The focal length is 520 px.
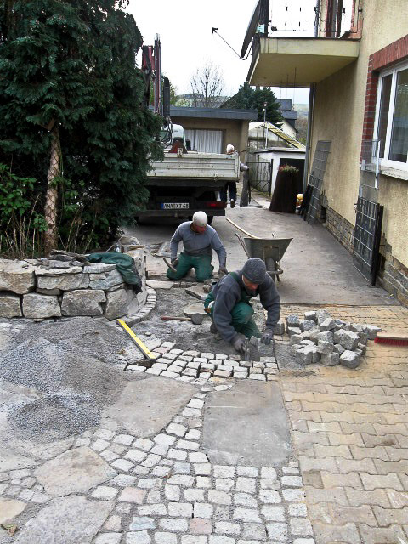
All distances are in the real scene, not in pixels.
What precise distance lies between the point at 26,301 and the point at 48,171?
1620 millimetres

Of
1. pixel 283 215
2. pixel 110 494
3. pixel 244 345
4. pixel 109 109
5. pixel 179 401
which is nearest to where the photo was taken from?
pixel 110 494

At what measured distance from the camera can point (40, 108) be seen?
19.5 ft

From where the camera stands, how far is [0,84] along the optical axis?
5820 millimetres

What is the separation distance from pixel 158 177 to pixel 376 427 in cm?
804

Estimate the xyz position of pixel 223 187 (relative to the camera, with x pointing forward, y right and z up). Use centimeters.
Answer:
(1173, 43, 190)

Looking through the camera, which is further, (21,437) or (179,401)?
(179,401)

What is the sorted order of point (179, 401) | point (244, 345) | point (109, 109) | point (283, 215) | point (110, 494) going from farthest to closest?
point (283, 215)
point (109, 109)
point (244, 345)
point (179, 401)
point (110, 494)

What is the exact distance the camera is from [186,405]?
441 centimetres

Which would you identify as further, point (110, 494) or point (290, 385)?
point (290, 385)

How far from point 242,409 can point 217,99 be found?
45974 mm

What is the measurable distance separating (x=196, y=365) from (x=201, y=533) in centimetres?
223

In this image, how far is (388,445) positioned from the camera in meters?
3.87

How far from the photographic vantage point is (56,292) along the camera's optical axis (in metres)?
5.68

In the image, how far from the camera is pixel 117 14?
631 centimetres

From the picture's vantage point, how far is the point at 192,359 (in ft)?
17.3

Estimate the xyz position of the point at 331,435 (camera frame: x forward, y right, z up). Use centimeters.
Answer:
(400, 98, -125)

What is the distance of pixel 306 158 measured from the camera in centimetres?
1586

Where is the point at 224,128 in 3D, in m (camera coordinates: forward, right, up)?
(26.64, 1.06, 7.32)

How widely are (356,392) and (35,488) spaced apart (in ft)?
9.34

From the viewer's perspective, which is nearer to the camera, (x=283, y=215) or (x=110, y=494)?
(x=110, y=494)

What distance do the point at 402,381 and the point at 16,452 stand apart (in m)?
3.44

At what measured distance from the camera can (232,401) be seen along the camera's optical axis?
449 centimetres
